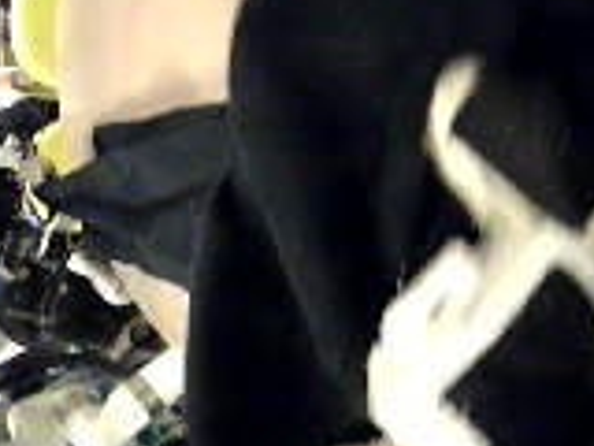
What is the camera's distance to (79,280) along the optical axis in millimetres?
1331

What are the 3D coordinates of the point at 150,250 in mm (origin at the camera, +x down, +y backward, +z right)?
(35, -318, -179)

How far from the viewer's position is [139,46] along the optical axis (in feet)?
0.703

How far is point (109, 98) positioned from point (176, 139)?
0.539ft

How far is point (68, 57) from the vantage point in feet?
1.083

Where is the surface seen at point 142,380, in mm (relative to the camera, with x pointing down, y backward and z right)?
(314, -467, -302)

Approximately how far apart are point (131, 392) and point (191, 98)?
0.537 metres

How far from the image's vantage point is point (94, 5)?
0.787 ft

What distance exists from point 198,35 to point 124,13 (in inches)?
5.40

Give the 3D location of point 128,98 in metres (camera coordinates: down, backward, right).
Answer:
(-0.131, -0.253, -0.181)

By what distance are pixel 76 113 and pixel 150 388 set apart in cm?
51.8

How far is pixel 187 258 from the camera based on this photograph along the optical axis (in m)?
0.278

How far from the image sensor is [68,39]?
31.2 centimetres

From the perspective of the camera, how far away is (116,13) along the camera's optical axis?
219 mm

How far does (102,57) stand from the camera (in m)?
0.262

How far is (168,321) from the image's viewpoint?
415 mm
